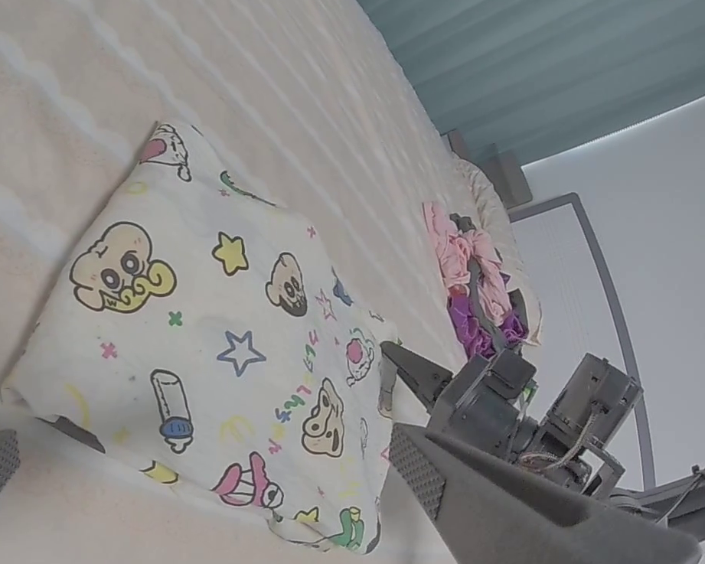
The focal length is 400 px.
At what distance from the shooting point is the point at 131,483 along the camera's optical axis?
0.157 m

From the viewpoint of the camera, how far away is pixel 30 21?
0.476 feet

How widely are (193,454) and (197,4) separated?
1.241ft

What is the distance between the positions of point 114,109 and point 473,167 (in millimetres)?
1686

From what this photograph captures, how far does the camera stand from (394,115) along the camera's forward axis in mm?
888

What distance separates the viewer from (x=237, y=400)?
19.5 centimetres

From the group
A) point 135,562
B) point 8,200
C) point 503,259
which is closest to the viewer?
point 8,200

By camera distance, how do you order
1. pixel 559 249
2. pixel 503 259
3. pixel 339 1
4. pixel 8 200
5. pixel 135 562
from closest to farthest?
pixel 8 200 → pixel 135 562 → pixel 339 1 → pixel 503 259 → pixel 559 249

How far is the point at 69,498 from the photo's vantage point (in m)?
0.128

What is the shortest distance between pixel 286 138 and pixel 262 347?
9.92 inches

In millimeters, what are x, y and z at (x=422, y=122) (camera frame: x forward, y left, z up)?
(1232, -238, 487)

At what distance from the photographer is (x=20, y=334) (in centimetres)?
12.2

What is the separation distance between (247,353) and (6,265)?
125 mm

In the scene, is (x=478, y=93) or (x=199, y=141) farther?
(x=478, y=93)

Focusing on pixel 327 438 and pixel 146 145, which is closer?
pixel 146 145

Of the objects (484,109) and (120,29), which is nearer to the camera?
(120,29)

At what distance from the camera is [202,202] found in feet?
0.608

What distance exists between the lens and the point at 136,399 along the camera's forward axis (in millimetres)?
145

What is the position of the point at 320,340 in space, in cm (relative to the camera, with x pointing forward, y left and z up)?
(25.1, 1.9, -3.6)

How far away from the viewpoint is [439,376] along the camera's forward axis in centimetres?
34.4

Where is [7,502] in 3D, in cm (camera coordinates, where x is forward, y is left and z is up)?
(10.4, 12.3, -9.3)

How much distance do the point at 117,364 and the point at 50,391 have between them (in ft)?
0.096

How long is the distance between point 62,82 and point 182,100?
0.101 metres
